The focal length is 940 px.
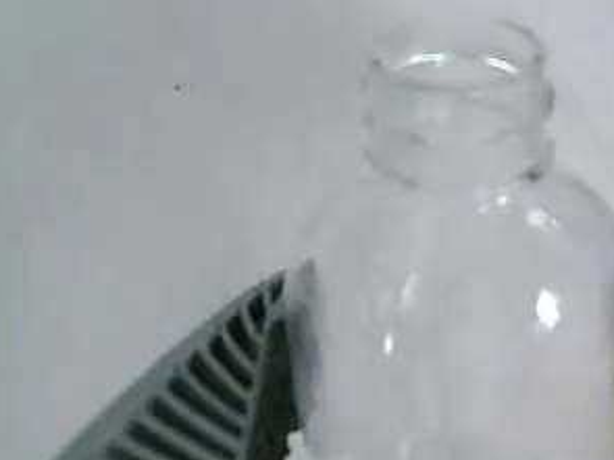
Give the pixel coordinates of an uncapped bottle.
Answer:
(463, 361)

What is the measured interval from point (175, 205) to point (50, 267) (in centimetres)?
2.7

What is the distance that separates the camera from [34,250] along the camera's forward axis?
20.1cm

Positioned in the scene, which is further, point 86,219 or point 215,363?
point 86,219

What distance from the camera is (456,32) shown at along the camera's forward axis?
205 millimetres

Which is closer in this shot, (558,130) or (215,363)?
(215,363)

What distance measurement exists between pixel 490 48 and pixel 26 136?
10.1 cm

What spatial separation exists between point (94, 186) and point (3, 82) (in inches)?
1.20

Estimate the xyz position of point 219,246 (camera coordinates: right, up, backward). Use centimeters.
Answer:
(-1.8, -0.3, -19.9)

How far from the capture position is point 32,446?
0.640 ft

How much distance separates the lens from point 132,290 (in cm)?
19.9

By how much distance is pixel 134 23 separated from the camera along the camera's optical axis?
0.209m

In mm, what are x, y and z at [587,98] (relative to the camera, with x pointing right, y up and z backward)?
(62, 29, -202)

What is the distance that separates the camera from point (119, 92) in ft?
0.676

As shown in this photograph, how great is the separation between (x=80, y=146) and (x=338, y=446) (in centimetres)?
10.6

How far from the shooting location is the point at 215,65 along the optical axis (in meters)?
0.206

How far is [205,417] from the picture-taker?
0.106 metres
